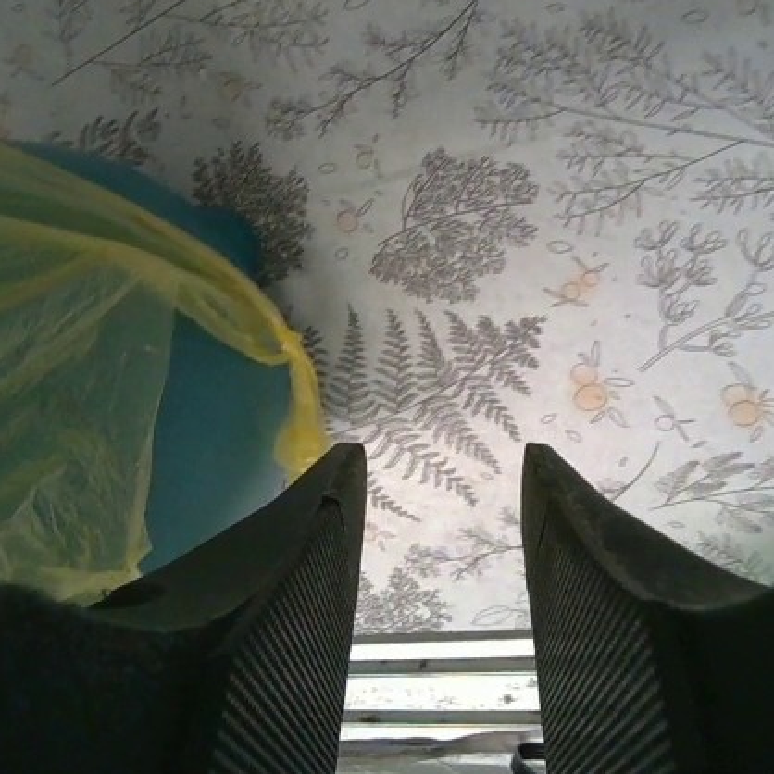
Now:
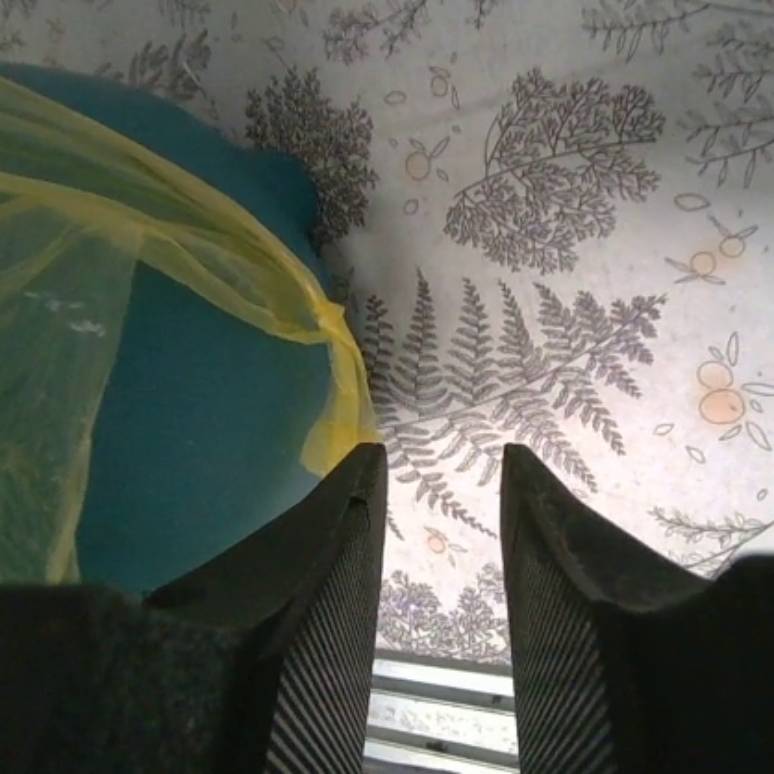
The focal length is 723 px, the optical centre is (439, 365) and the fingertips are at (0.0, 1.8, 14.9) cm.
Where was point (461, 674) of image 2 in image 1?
[393, 647]
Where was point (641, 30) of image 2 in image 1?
[518, 124]
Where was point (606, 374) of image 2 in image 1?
[503, 379]
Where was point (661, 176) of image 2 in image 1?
[538, 228]
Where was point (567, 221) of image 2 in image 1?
[468, 262]
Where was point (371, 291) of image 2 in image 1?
[307, 323]
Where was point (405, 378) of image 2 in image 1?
[338, 393]
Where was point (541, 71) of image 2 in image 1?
[445, 150]
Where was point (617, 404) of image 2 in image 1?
[512, 402]
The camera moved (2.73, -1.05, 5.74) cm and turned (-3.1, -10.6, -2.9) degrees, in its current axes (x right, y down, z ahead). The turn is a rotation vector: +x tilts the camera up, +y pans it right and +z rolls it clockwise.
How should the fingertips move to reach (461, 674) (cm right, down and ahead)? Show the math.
Match in image 1: (393, 647)
Lens distortion: small
With the camera's turn undone = (393, 647) rotated by (3.1, 10.6, 2.9) degrees = (514, 604)
Disparity in y = 604 - 674 = -70 px
Pixels from centre = 604 - 365 = 239 px
Depth = (focal length × move down - pixels from centre × move ahead) / disparity = (723 × (-1.05) - 239 × 5.74) / (-70) = (-759.15 - 1371.86) / (-70) = -2131.01 / (-70) = 30.4 cm
Right of the camera = (x - centre x) × depth / focal length = (461 - 439) × 30.4 / 723 = 0.9 cm
Down from the camera = (y - centre y) × depth / focal length = (674 - 365) × 30.4 / 723 = 13.0 cm
From the fingertips = (right, down, depth) - fingertips = (0.9, 13.0, 30.4) - (0.0, 1.8, 14.9) = (0.9, 11.2, 15.5) cm
Between the fingers? no
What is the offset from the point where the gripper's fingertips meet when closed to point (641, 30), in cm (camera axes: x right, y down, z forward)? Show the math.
Match in image 1: (518, 124)
Lens distortion: small
With the camera's turn undone = (518, 124) rotated by (3.1, 10.6, 2.9) degrees = (675, 77)
Disparity in y = 77 - 30 = 47 px
Pixels from centre = 77 - 365 = -288 px
Depth = (focal length × move down - pixels from centre × move ahead) / disparity = (723 × (-1.05) - (-288) × 5.74) / 47 = (-759.15 - (-1653.12)) / 47 = 893.97 / 47 = 19.0 cm
Right of the camera = (x - centre x) × depth / focal length = (641 - 439) × 19.0 / 723 = 5.3 cm
Down from the camera = (y - centre y) × depth / focal length = (30 - 365) × 19.0 / 723 = -8.8 cm
From the fingertips = (right, down, depth) - fingertips = (5.3, -8.8, 19.0) - (0.0, 1.8, 14.9) = (5.3, -10.6, 4.1) cm
Between the fingers? no
